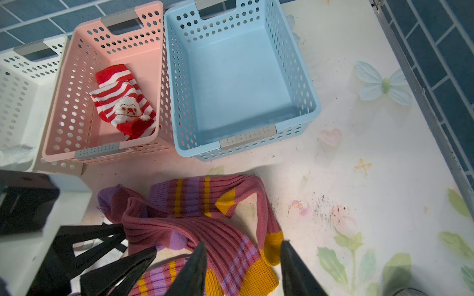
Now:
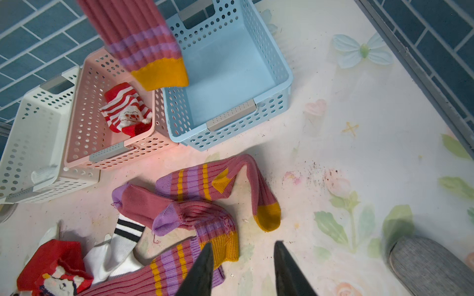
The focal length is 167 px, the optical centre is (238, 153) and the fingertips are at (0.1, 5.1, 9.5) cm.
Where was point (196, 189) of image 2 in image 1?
[195, 203]
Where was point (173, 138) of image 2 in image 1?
[179, 151]
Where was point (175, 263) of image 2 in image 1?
[166, 281]
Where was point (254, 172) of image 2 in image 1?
[264, 201]
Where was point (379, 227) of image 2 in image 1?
[379, 272]
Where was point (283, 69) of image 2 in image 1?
[309, 95]
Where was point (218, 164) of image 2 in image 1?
[222, 180]
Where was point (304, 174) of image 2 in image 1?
[311, 205]
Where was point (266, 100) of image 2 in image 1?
[287, 128]
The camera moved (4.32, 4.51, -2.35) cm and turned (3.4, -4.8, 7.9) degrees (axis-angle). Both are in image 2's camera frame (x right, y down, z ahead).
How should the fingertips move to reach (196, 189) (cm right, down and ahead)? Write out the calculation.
In image 1: (195, 203)
Lens distortion: small
Without the rotation = (195, 203) rotated by (-3.4, 4.8, -7.9) degrees = (217, 218)
Shift in y = 218 − 189 = 29 px
Pixels from centre = 218 − 153 = 65 px
Depth = (focal length × move down − pixels from centre × move ahead) ÷ shift = (167 × 4.51 − 65 × (-2.35)) ÷ 29 = (753.17 − (-152.75)) ÷ 29 = 905.92 ÷ 29 = 31.2 cm
Right of the camera ≈ -7.9 cm
Down from the camera ≈ 6.3 cm
Offset = (right, down, depth) − fingertips = (-7.9, 6.3, 31.2) − (0.1, 5.1, 9.5) = (-8.0, 1.2, 21.7) cm
Would closing now pinch that exact spot? no
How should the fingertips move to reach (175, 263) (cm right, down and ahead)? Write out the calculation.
In image 1: (166, 281)
Lens distortion: small
Without the rotation = (166, 281) rotated by (-3.4, 4.8, -7.9) degrees = (198, 302)
Shift in y = 302 − 263 = 39 px
Pixels from centre = 302 − 153 = 149 px
Depth = (focal length × move down − pixels from centre × move ahead) ÷ shift = (167 × 4.51 − 149 × (-2.35)) ÷ 39 = (753.17 − (-350.15)) ÷ 39 = 1103.32 ÷ 39 = 28.3 cm
Right of the camera ≈ -10.7 cm
Down from the camera ≈ 17.5 cm
Offset = (right, down, depth) − fingertips = (-10.7, 17.5, 28.3) − (0.1, 5.1, 9.5) = (-10.8, 12.4, 18.8) cm
Would closing now pinch that exact spot? no
